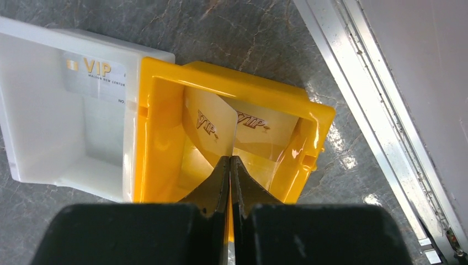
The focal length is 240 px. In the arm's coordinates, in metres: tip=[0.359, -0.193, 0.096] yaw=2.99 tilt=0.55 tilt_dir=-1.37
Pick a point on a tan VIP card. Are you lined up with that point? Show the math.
Tan VIP card: at (265, 125)
Spot straight below the gripper: (244, 132)
Gap right in the image ≈ 0.017 m
Gap up in the image ≈ 0.008 m
Image right, in the arm's axes = (cos(yaw), sin(yaw)) = (cos(2.99), sin(2.99)) = (-0.989, 0.151)
Image up, in the arm's axes = (-sin(yaw), cos(yaw)) = (-0.151, -0.989)
Move = gap right × image right + gap up × image up = 0.017 × (-0.989, 0.151) + 0.008 × (-0.151, -0.989) = (-0.018, -0.005) m
New position = tip + move = (0.359, -0.193) + (-0.018, -0.005) = (0.341, -0.198) m
Length of the move = √((-0.018)² + (-0.005)²) = 0.019 m
Lined up (within 0.02 m)? 0.019 < 0.02, so yes
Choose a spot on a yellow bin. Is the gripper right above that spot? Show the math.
Yellow bin: at (173, 169)
Spot straight below the gripper: (244, 132)
Gap right in the image ≈ -0.073 m
Gap up in the image ≈ -0.049 m
Image right, in the arm's axes = (cos(yaw), sin(yaw)) = (cos(2.99), sin(2.99)) = (-0.989, 0.151)
Image up, in the arm's axes = (-sin(yaw), cos(yaw)) = (-0.151, -0.989)
Move = gap right × image right + gap up × image up = -0.073 × (-0.989, 0.151) + (-0.049) × (-0.151, -0.989) = (0.080, 0.037) m
New position = tip + move = (0.359, -0.193) + (0.080, 0.037) = (0.439, -0.156) m
Length of the move = √(0.080² + 0.037²) = 0.088 m
Lined up (within 0.02 m)? 0.088 ≥ 0.02, so no
